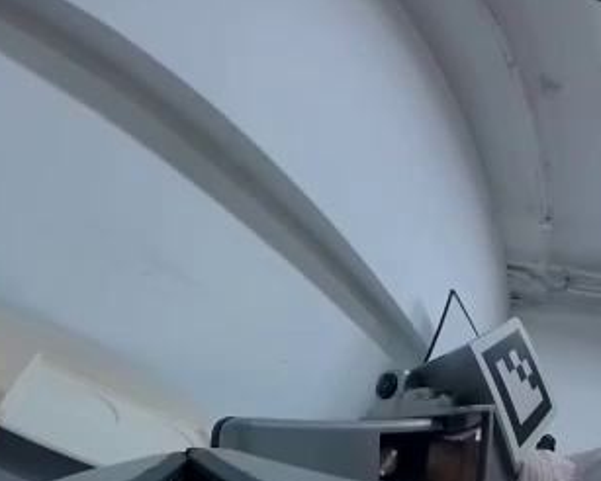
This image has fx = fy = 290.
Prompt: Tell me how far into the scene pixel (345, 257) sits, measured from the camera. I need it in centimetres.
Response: Roughly 122.5 centimetres.

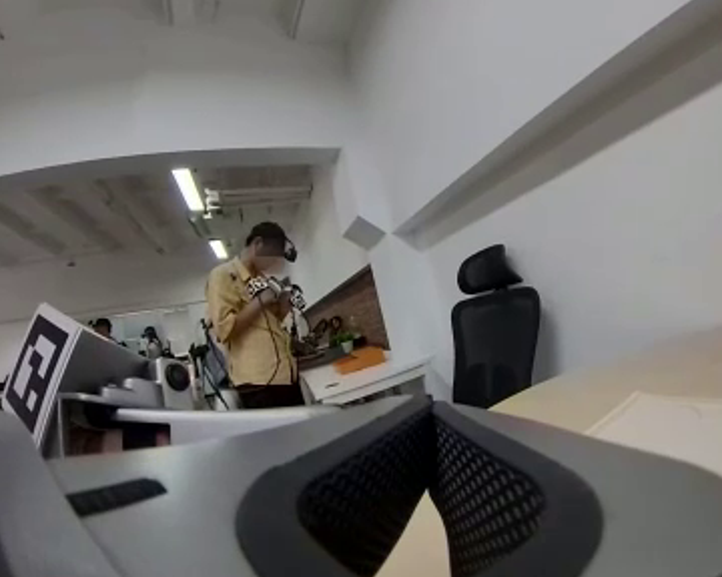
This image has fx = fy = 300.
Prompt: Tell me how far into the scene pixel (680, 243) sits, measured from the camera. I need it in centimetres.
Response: Roughly 49.0 centimetres.

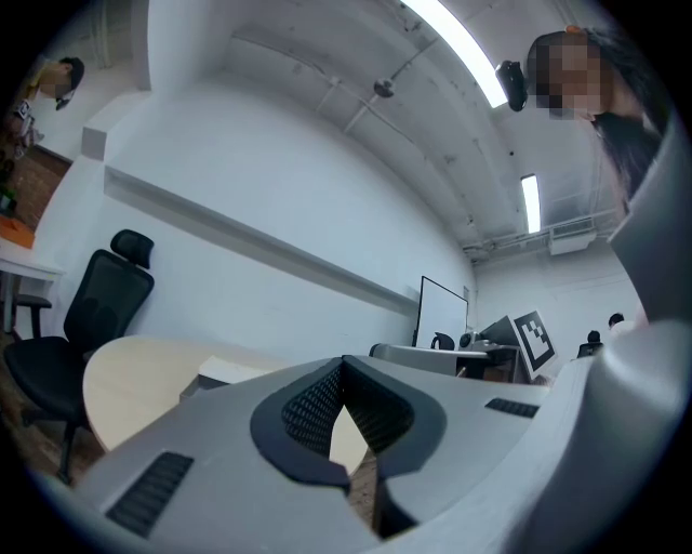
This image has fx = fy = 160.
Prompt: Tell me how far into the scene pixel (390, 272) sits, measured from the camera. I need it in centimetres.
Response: Roughly 149.4 centimetres.

